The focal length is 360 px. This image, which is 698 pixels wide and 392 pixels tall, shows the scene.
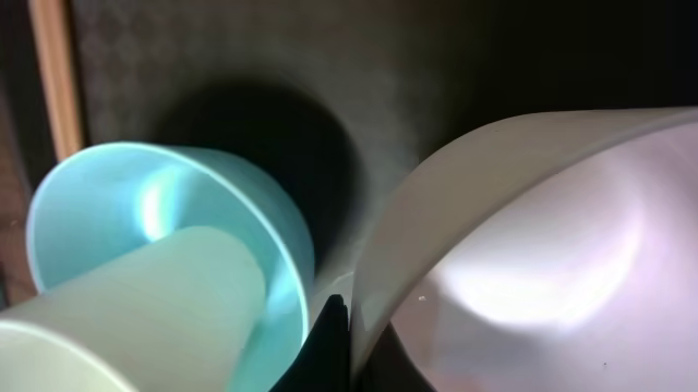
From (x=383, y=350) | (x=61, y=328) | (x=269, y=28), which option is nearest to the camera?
(x=383, y=350)

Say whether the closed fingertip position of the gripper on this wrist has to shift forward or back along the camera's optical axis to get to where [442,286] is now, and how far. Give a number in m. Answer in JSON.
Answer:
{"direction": "forward", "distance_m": 0.040}

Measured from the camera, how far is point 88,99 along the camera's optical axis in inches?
6.80

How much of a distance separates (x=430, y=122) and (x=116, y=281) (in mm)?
128

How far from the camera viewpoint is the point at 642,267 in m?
0.119

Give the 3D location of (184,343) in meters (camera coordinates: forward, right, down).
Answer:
(0.113, -0.052, 0.048)

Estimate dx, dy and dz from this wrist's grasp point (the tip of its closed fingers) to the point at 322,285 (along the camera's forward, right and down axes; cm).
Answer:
(8.3, -1.2, 1.1)

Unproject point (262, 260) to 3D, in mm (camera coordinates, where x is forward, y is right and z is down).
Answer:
(177, -42, 34)

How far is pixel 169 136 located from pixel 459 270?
0.144m

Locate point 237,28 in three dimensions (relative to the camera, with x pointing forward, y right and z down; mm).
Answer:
(147, -45, -69)

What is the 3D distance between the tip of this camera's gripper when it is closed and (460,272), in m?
0.059

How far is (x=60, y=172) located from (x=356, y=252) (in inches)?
4.82

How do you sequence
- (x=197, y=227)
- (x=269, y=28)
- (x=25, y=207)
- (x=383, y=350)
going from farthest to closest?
(x=25, y=207), (x=197, y=227), (x=269, y=28), (x=383, y=350)

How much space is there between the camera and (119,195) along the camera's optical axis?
16.6 cm

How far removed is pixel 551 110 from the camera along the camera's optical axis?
0.432ft

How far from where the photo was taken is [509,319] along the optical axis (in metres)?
0.136

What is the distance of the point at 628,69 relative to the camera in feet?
0.403

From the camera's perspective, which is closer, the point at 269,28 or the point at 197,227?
the point at 269,28

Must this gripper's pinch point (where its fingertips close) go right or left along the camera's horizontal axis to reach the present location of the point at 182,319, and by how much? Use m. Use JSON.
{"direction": "left", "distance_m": 0.055}

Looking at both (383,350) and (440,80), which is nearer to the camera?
(383,350)

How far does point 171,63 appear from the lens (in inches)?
6.21

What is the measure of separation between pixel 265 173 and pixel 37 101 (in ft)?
0.414

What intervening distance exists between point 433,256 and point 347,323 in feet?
0.085

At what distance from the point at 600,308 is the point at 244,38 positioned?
173mm

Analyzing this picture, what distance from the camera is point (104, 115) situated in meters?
0.174

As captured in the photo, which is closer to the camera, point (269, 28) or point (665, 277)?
point (665, 277)

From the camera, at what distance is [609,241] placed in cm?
12.2
